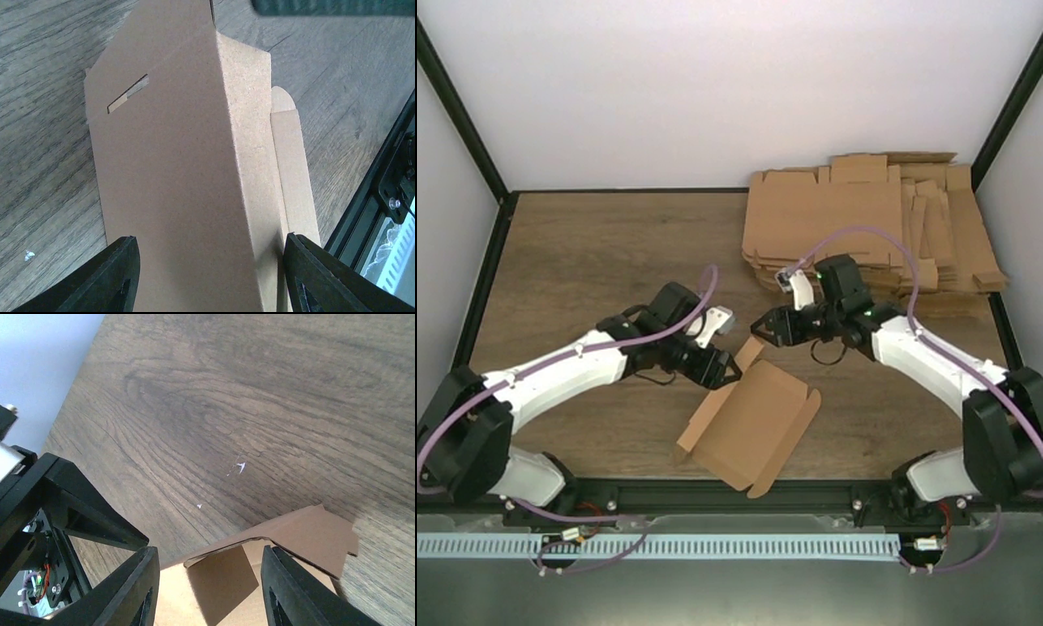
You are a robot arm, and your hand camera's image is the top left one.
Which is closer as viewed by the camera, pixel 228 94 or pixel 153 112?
pixel 228 94

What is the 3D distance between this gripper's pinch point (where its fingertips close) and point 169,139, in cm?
4.5

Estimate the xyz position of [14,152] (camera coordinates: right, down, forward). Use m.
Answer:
(-0.121, -0.004, 0.155)

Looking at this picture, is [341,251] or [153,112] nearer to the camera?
[153,112]

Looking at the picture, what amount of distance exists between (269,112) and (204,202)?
39 millimetres

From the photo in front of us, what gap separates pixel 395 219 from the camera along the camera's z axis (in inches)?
12.71

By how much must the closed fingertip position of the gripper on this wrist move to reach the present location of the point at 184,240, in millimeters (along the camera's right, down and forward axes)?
(-11, -2, 5)

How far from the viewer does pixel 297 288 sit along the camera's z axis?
3.20 inches

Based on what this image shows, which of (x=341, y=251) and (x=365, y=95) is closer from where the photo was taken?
(x=341, y=251)

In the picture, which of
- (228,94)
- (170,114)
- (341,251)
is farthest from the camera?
(341,251)

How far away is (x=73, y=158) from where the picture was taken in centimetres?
16.9

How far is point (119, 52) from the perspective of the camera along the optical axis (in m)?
0.127

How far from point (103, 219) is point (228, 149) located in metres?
0.132

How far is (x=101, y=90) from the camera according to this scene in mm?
151

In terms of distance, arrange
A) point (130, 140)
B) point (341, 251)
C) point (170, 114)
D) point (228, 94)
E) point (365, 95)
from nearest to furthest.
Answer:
point (228, 94) → point (170, 114) → point (130, 140) → point (341, 251) → point (365, 95)

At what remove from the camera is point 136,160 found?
0.404 feet

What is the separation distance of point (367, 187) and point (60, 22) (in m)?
0.359

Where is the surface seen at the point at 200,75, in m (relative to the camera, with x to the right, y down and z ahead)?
(-0.003, -0.027, 0.083)

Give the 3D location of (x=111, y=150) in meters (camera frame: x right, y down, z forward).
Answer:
(-0.057, -0.004, 0.146)

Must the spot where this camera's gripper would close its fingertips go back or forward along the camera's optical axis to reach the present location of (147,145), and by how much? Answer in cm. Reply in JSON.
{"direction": "forward", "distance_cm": 1.8}

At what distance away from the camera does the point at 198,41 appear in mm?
83

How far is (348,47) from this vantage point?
32.8 cm

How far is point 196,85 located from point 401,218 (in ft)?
1.207

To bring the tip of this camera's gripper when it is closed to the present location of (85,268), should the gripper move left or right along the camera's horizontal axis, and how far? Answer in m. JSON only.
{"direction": "left", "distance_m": 0.034}

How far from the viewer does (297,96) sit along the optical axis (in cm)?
27.5

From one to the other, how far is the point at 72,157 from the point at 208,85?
5.08 inches

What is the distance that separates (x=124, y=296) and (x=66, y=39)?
17.3 cm
